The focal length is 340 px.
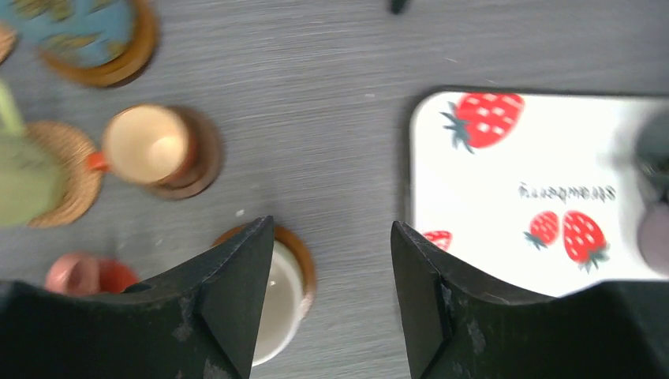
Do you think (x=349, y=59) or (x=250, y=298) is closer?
(x=250, y=298)

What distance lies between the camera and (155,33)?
32.3cm

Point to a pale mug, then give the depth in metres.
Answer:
(280, 304), 0.228 metres

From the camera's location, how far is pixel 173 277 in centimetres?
8.3

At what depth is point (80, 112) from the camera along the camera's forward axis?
323 mm

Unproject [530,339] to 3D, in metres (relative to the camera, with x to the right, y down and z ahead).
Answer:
(0.028, 0.021, 0.049)

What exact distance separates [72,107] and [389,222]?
32.5 centimetres

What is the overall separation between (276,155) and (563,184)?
0.983 ft

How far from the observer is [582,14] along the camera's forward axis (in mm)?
370

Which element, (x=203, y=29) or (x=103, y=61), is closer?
(x=103, y=61)

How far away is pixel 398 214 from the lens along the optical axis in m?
0.343

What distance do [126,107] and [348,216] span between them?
0.239 m

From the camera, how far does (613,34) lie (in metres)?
0.372

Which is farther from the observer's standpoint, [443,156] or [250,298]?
[443,156]

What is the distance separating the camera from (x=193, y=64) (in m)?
0.334

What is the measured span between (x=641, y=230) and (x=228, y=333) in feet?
1.448

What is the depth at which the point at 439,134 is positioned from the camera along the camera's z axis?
1.130 ft

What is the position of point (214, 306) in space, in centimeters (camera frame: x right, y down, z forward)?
(-2.9, 2.8, 8.1)
